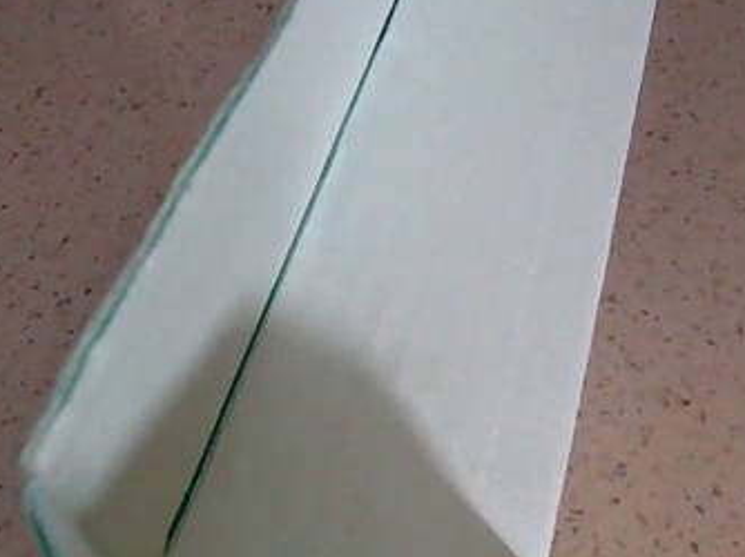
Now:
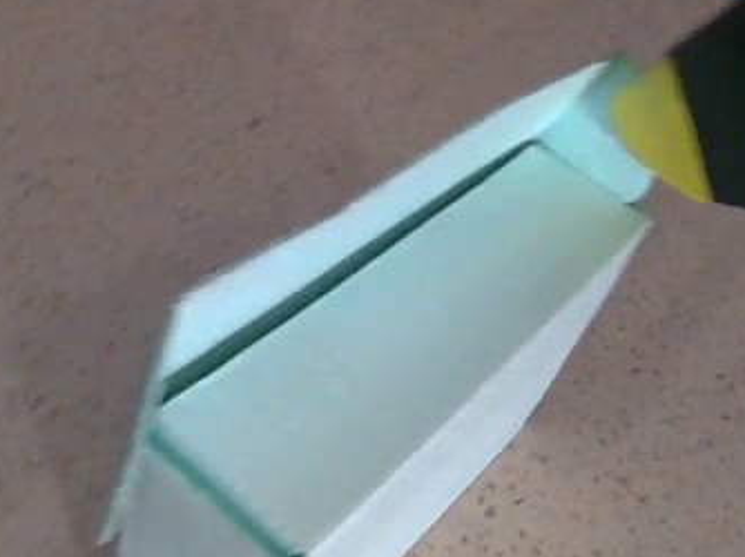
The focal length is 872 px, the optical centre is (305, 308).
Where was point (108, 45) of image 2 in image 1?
out of view
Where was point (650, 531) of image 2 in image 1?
[631, 329]
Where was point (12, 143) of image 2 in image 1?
out of view
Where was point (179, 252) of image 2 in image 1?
out of view
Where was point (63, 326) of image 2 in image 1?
out of view
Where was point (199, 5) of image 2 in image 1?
out of view
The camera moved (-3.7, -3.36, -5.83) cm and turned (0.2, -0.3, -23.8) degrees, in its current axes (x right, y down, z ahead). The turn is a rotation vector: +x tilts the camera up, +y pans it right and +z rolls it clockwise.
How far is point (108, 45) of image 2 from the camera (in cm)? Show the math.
Same point in image 1: out of view, so can't triangulate
Depth: about 42.0 cm
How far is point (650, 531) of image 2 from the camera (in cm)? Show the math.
Same point in image 1: (631, 329)
Lens distortion: small
With the camera's turn undone = (631, 329) rotated by (-0.2, 0.3, 23.8) degrees = (599, 463)
Shift in y = 463 - 531 = -68 px
Pixels from centre = 463 - 308 = 155 px
Depth = (focal length * move down - pixels from centre * move ahead) / shift = (872 * (-3.36) - 155 * (-5.83)) / (-68) = (-2929.92 - (-903.65)) / (-68) = -2026.27 / (-68) = 29.8 cm
